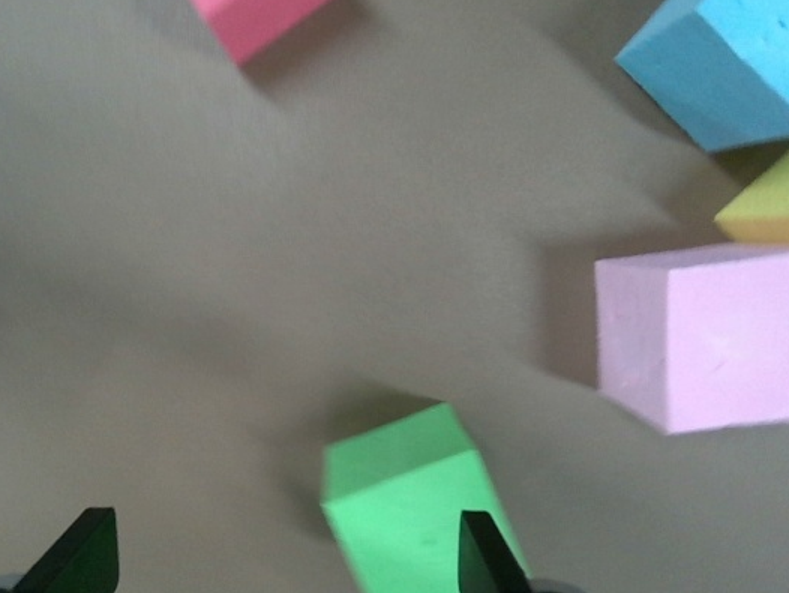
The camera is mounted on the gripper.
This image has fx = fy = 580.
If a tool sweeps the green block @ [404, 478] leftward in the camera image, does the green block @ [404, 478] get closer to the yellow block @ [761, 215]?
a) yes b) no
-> b
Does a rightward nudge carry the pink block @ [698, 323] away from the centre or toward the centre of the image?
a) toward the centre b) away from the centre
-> b
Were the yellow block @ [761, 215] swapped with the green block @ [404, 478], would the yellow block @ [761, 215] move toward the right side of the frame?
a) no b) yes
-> a
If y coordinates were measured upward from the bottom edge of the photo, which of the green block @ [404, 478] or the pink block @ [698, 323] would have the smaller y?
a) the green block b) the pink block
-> a
